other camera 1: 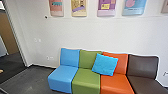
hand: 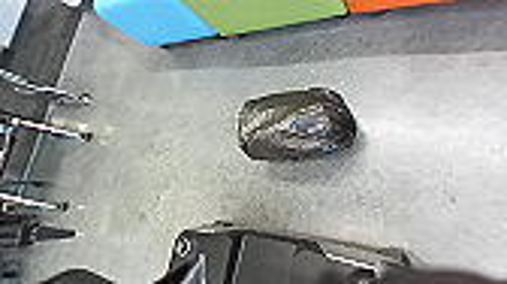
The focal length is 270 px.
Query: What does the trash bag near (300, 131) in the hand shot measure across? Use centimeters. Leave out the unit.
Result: 19.7
